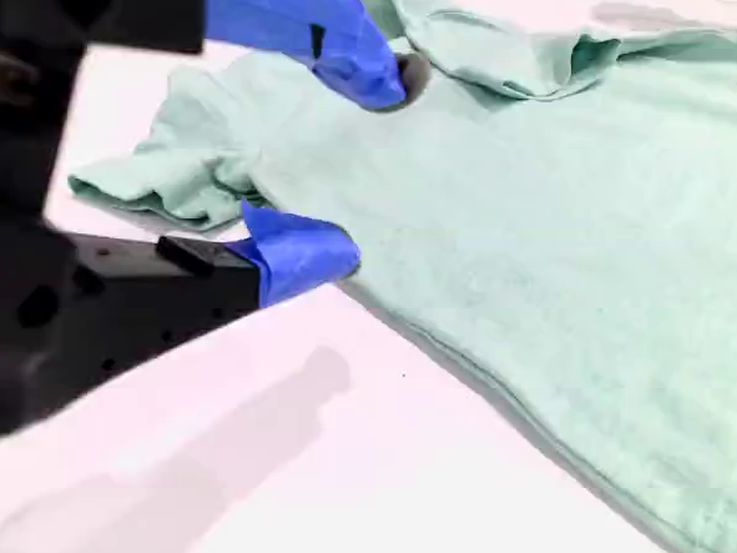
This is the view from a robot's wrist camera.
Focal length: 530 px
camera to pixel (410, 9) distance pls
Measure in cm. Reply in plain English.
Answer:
The z-distance from the camera to pixel (410, 9) is 30.8 cm.
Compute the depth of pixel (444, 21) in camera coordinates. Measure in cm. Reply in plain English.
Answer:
From the viewpoint of this photo, pixel (444, 21) is 30.6 cm away.
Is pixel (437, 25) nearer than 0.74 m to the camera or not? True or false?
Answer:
True
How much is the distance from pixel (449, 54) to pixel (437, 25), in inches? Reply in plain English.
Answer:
Between pixel (449, 54) and pixel (437, 25), the distance is 1.3 in.
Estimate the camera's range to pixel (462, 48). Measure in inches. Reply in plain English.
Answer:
In this image, the depth of pixel (462, 48) is roughly 11.4 in.
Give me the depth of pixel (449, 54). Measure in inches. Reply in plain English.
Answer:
The estimated depth of pixel (449, 54) from the camera is 11.2 in.
